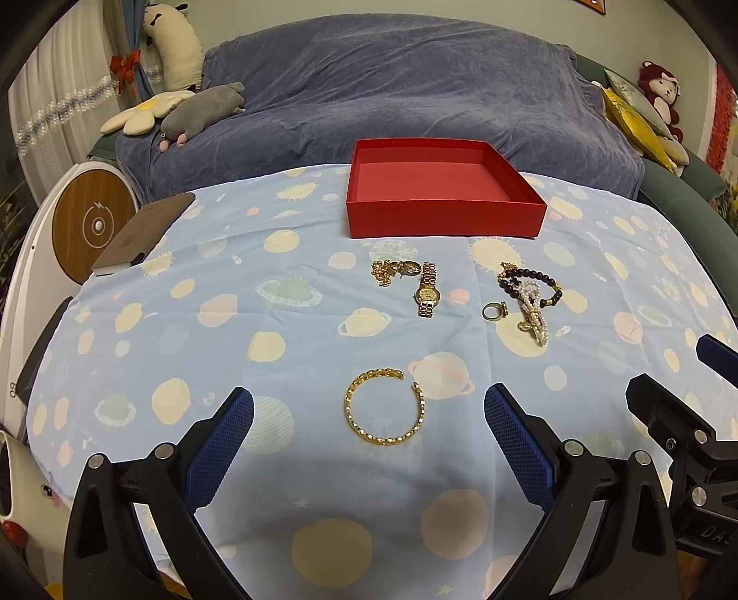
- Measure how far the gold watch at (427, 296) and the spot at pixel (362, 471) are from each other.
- Around 162mm.
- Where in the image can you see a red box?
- (443, 217)
